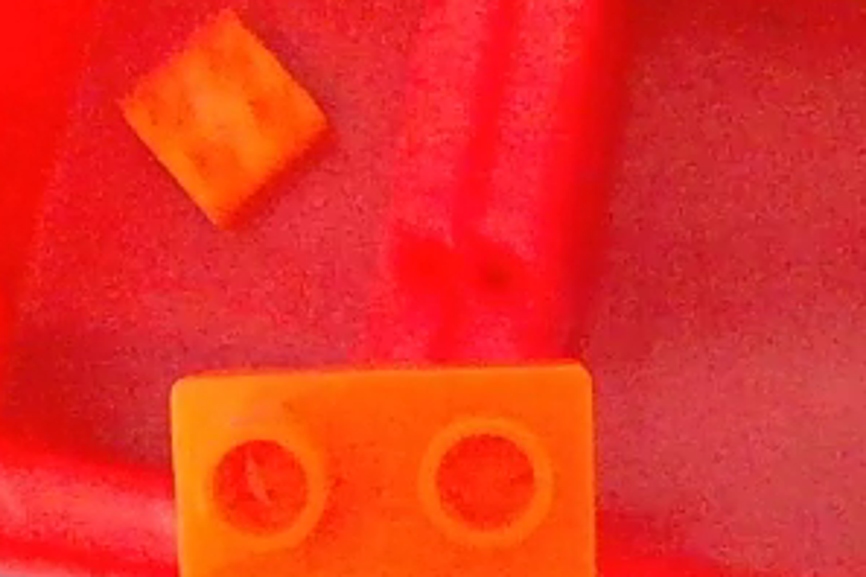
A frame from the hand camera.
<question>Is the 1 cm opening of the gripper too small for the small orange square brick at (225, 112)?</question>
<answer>yes</answer>
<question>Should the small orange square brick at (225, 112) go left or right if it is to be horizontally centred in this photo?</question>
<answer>right</answer>
